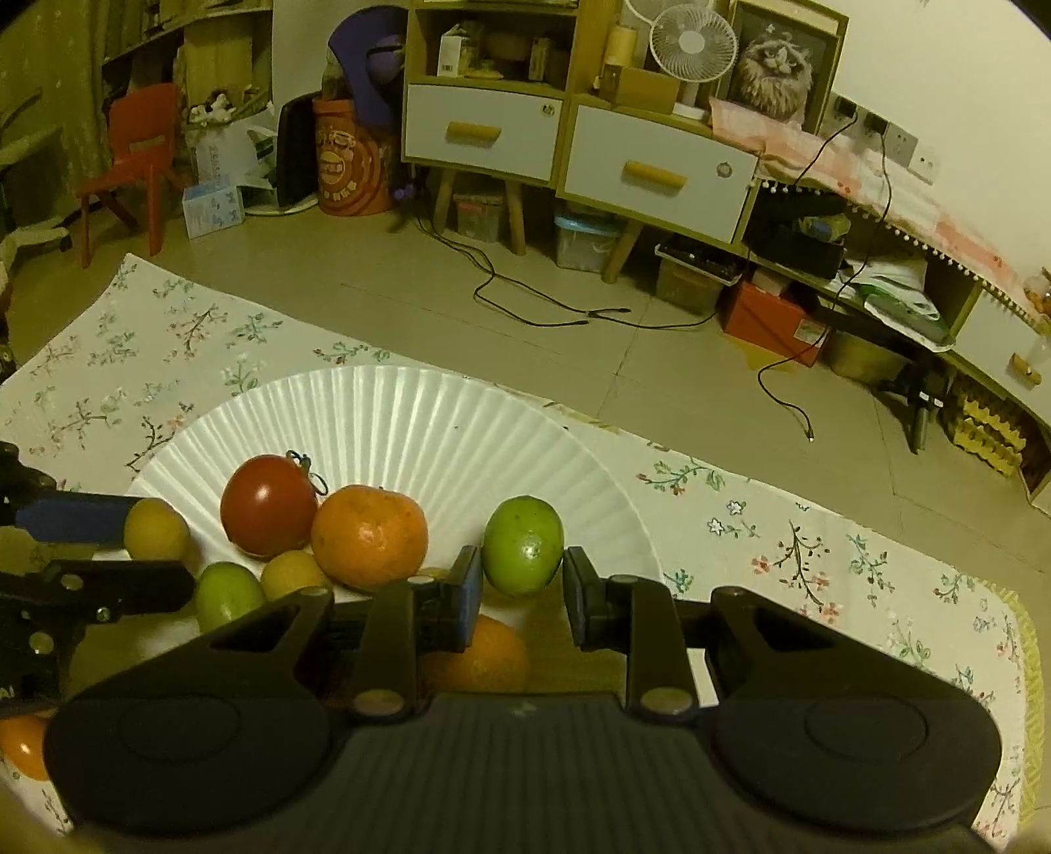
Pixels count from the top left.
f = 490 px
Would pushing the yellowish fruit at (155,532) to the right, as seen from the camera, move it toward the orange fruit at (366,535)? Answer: yes
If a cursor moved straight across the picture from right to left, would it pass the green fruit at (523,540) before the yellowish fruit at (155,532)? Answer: yes
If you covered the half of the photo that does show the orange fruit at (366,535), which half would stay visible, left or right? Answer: right
